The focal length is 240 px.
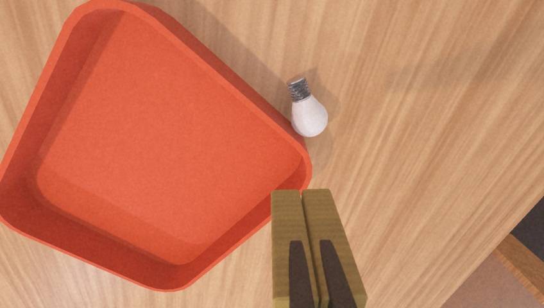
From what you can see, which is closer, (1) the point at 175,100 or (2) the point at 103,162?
(1) the point at 175,100

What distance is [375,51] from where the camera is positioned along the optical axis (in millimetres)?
165

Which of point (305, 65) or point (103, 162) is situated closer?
point (305, 65)

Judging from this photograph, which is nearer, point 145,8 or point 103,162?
point 145,8

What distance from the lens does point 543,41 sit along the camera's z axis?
164 mm

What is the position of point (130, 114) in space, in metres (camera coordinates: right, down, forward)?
(-0.106, -0.029, 0.180)

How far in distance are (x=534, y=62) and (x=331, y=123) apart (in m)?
0.15

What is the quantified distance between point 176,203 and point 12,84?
0.474 feet

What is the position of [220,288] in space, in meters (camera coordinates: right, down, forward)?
(-0.063, 0.163, 0.292)

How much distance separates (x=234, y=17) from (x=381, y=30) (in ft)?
0.32

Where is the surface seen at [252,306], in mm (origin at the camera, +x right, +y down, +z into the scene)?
(-26, 200, 314)

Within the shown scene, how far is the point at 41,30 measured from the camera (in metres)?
0.15

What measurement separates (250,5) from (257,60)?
33mm

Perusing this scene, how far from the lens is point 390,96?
18.0 centimetres

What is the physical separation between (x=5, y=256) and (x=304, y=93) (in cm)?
35.6

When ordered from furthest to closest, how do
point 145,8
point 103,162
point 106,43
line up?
point 103,162 > point 106,43 > point 145,8

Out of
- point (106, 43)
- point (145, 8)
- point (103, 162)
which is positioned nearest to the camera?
point (145, 8)

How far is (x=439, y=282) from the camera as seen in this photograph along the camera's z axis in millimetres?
296

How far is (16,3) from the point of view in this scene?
14.7 centimetres

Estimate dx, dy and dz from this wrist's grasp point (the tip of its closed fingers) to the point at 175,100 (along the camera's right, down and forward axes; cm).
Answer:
(-8.1, -5.8, 8.7)

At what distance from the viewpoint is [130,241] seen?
246 millimetres

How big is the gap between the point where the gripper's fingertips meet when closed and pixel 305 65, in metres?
0.11

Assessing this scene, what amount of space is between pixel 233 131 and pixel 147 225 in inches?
5.33

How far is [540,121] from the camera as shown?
0.19 meters

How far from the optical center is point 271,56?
16.5 centimetres
